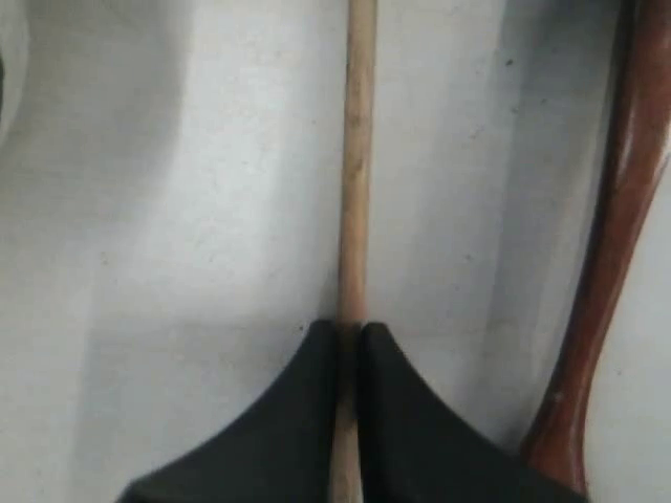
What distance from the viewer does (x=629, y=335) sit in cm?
12.3

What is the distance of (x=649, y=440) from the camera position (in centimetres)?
12.5

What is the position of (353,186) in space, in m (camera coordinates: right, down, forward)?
(0.005, -0.011, 0.121)

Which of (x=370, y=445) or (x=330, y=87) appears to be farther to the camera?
(x=330, y=87)

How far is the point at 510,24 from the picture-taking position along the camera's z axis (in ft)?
0.39

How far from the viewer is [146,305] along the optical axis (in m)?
0.13

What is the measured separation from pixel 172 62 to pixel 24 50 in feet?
0.11

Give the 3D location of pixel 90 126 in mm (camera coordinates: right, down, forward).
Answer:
(-57, -25, 123)

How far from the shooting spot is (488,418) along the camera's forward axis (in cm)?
12.6

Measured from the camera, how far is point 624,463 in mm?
126

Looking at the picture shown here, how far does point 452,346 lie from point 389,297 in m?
0.02

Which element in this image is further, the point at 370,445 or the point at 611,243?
the point at 611,243

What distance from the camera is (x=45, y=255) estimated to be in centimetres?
12.6

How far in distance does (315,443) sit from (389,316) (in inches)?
2.24

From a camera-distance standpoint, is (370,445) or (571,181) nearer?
(370,445)

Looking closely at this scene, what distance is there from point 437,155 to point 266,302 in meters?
0.05

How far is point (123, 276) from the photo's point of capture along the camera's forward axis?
0.13 meters

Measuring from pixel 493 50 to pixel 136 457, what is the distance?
13.0 cm

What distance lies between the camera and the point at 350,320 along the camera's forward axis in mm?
123

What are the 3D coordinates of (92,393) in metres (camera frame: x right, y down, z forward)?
(-0.059, 0.040, 0.128)
